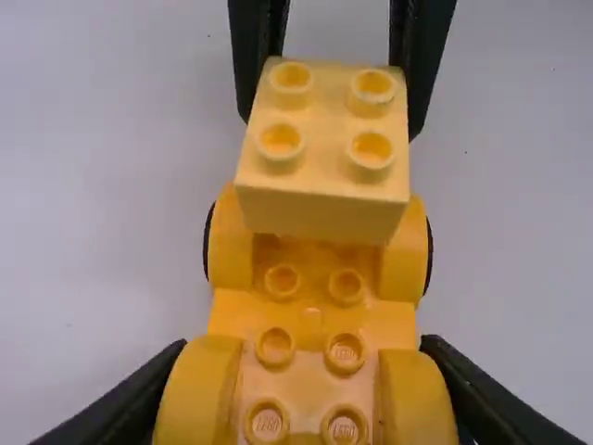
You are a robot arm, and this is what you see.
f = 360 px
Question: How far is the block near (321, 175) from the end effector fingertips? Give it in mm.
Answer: approximately 52 millimeters

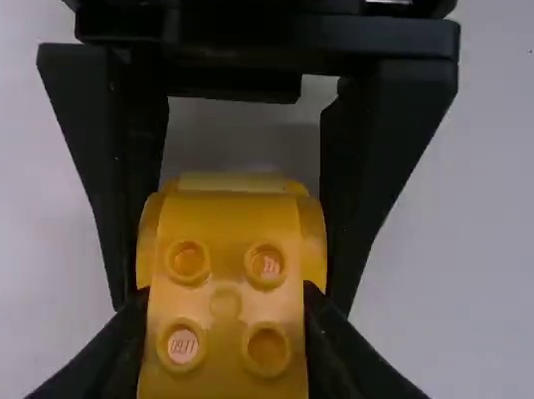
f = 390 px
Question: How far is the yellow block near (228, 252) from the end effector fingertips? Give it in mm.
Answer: approximately 19 millimeters

